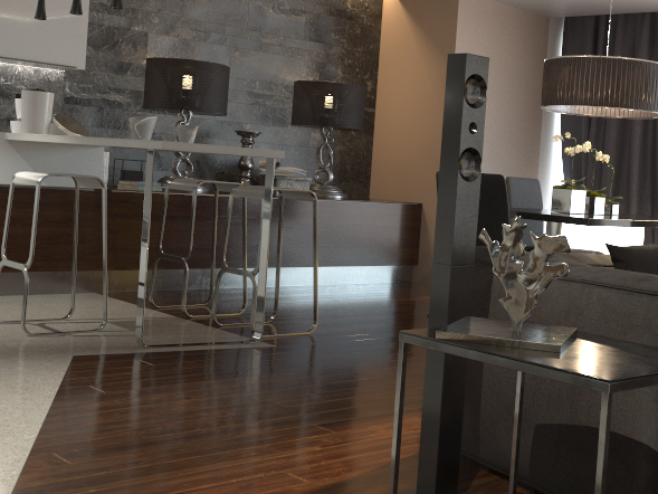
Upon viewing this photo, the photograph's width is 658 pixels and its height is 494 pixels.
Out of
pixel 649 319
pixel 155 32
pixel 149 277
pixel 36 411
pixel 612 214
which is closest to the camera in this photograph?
pixel 649 319

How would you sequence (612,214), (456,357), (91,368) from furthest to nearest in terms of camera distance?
(612,214)
(91,368)
(456,357)

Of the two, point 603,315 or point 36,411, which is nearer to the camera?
point 603,315

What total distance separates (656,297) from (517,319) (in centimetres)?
46

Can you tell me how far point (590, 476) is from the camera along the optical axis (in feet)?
8.67

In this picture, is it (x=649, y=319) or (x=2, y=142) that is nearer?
(x=649, y=319)

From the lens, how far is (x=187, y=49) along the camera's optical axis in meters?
7.69

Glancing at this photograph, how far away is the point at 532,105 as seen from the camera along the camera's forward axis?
8929 mm

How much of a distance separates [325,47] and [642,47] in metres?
2.83

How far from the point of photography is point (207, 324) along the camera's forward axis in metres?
5.71

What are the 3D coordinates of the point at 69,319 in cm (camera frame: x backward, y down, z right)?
(-565, 39, -140)

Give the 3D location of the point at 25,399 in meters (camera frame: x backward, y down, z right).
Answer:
(-3.82, 0.55, -1.10)

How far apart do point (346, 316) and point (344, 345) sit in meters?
1.04

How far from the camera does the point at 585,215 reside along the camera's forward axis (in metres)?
5.81

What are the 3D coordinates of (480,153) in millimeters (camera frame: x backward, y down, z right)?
(-2703, -260, 422)

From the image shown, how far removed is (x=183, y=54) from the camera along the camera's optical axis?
25.2 feet

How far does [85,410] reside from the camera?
3702 mm

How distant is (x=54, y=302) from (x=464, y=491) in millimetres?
3894

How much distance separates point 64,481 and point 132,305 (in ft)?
11.1

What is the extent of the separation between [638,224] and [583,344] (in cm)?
350

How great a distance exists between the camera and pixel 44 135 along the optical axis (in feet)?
19.0

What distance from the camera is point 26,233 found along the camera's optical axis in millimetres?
6375
